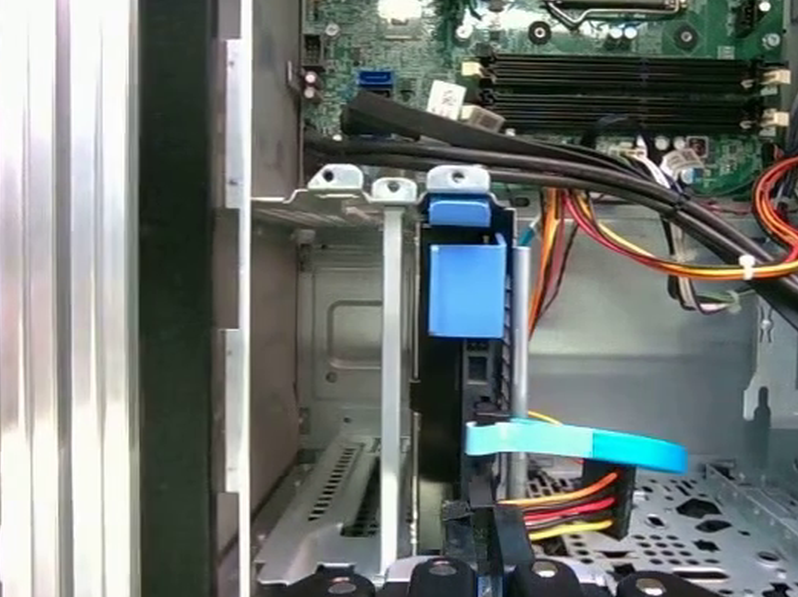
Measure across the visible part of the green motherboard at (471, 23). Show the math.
True size ≈ 24.4 cm
Opposite edges: (305, 23), (781, 23)
Apparent size = 781 - 305 = 476 px
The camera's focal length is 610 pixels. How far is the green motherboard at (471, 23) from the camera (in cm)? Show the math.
Distance from the camera = focal length * true size / apparent size = 610 * 24.4 / 476 = 31.3 cm
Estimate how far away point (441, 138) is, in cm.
24.1
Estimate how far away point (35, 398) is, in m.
0.331
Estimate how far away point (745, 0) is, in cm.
29.8
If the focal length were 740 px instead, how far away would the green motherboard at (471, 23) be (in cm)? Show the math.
Distance from the camera = focal length * true size / apparent size = 740 * 24.4 / 476 = 37.9 cm
